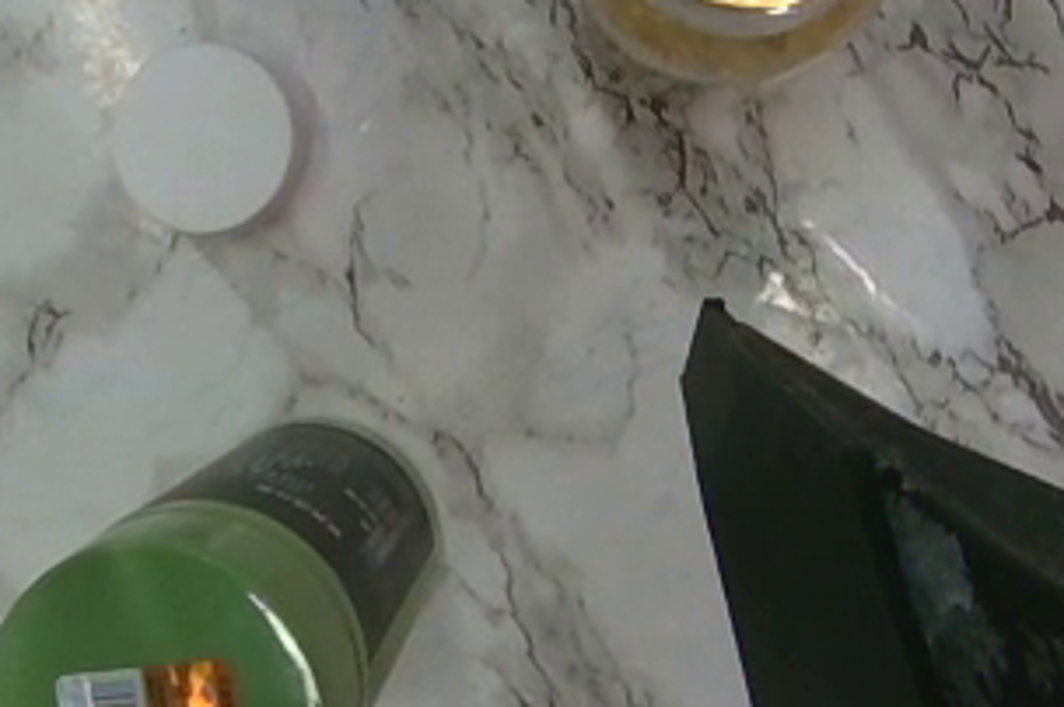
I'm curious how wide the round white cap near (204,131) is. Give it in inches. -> It's about 1.4 inches across.
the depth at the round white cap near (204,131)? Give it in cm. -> Somewhere near 27.9 centimeters.
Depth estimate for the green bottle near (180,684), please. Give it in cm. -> Maybe 17.9 centimeters.
